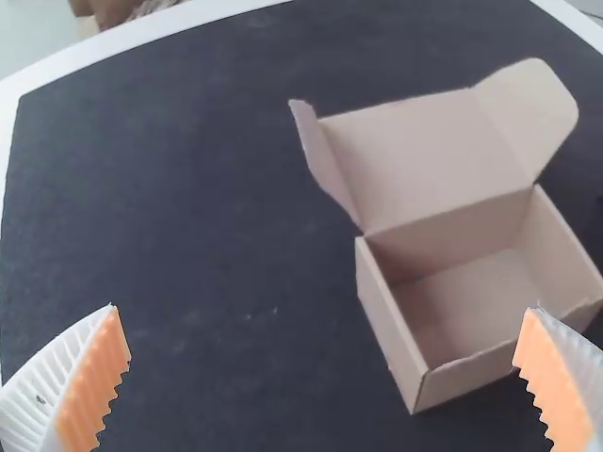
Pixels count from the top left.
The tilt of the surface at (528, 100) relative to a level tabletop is 64 degrees.
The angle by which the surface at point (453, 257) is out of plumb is 1 degree.
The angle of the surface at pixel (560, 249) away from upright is 1 degree.
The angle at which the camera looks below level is 49 degrees.
